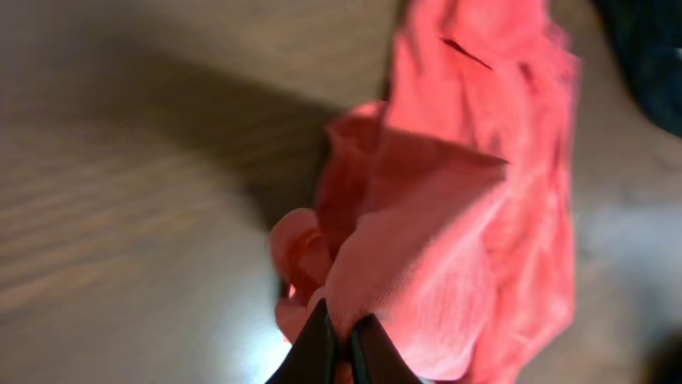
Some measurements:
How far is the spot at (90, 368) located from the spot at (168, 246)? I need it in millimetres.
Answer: 90 mm
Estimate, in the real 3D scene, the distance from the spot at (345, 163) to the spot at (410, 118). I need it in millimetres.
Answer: 74 mm
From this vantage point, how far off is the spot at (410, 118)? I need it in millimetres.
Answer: 300 mm
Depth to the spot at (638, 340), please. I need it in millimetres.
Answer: 373 mm
